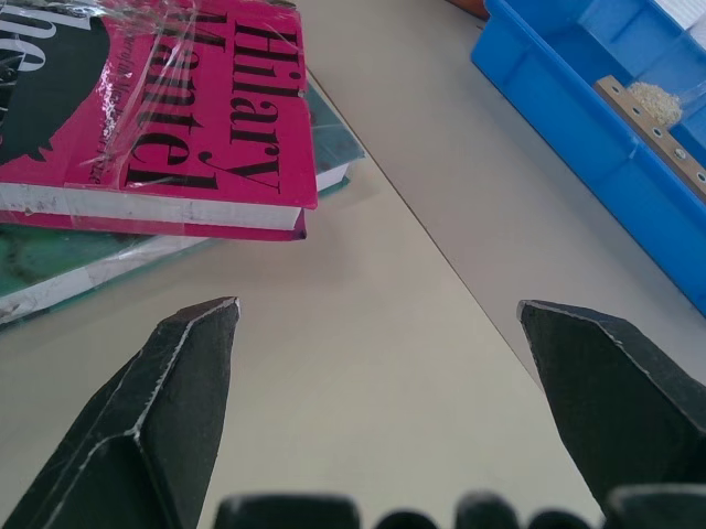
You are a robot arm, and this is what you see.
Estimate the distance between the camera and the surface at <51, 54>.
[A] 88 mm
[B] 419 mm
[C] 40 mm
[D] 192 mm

[D] 192 mm

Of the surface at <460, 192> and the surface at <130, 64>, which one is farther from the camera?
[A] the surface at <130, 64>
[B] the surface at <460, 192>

[B] the surface at <460, 192>

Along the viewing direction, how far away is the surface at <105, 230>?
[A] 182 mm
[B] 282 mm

[A] 182 mm

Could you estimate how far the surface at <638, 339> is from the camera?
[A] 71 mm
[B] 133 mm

[A] 71 mm

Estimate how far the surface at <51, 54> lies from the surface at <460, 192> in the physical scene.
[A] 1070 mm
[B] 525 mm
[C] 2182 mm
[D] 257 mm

[D] 257 mm

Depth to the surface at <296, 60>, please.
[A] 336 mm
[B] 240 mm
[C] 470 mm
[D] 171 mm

[B] 240 mm

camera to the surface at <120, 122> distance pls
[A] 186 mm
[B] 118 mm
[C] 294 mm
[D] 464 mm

[A] 186 mm

